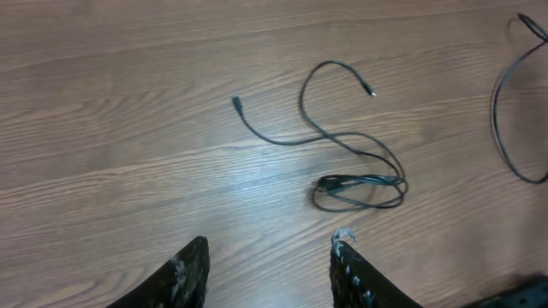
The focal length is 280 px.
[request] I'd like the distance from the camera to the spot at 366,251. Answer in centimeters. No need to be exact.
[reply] 47 cm
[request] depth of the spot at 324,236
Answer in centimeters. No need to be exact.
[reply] 47 cm
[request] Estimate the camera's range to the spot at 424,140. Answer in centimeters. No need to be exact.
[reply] 54 cm
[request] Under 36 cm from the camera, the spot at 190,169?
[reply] no
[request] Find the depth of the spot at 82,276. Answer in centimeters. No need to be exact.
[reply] 40 cm
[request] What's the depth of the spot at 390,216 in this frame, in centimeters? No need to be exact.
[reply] 50 cm
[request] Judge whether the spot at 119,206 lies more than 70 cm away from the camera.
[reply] no
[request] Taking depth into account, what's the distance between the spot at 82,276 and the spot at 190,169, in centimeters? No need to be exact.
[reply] 22 cm
